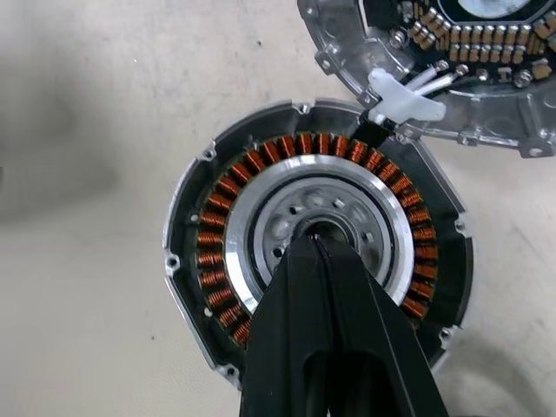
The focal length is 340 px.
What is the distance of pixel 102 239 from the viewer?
0.412 ft

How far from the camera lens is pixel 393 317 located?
2.53 inches

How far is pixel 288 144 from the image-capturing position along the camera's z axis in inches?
4.63

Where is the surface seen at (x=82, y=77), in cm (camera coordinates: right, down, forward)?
(-7.9, -5.4, 13.8)

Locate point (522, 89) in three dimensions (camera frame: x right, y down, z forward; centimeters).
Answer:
(6.4, -3.2, 8.9)

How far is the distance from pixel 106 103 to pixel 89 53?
0.081ft

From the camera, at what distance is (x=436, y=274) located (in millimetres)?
115

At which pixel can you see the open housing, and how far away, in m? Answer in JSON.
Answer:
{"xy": [450, 269], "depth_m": 0.113}

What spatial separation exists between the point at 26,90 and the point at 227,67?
0.264ft

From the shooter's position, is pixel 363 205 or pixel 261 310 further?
pixel 363 205

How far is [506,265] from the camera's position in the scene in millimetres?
143

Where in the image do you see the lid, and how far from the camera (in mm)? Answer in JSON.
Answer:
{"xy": [452, 60], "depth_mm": 94}

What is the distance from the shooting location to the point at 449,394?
12.9cm

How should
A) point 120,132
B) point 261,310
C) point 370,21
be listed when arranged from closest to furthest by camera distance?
1. point 261,310
2. point 370,21
3. point 120,132

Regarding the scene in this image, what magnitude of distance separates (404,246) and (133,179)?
0.334 feet

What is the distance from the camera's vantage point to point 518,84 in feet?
0.289

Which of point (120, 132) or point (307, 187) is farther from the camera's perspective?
point (120, 132)

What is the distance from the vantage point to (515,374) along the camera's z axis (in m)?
0.134
